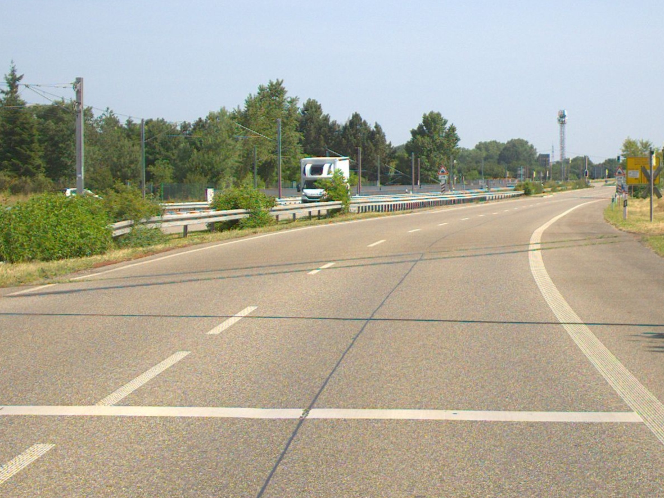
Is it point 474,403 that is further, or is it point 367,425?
point 474,403

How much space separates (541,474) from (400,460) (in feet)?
2.80

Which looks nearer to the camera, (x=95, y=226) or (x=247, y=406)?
(x=247, y=406)

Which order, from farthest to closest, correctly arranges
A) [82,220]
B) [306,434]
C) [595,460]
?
1. [82,220]
2. [306,434]
3. [595,460]

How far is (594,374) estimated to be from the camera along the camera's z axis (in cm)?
1527

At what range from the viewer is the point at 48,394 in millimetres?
13765

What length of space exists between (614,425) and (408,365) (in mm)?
3917

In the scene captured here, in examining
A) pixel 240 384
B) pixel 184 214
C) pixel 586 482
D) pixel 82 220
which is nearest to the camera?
pixel 586 482

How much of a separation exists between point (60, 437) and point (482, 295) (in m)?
14.0

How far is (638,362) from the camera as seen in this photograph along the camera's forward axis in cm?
1626

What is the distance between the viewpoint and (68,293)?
25.8 metres

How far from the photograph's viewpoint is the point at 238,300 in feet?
80.0

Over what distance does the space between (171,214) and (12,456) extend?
38.3 meters

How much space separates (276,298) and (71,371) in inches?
362

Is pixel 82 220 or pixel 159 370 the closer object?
pixel 159 370

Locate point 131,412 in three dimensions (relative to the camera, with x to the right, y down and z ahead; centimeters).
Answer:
(-131, 106, 1261)

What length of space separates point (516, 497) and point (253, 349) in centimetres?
792

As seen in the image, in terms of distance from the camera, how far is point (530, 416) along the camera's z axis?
492 inches

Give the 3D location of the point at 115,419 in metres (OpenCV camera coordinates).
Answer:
(-1.37, 1.08, 12.33)

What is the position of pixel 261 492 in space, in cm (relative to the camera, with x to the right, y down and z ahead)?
(-35, 119, 952)

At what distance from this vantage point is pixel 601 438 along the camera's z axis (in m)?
11.6

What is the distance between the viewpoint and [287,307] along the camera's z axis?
75.0 ft

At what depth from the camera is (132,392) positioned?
1380cm
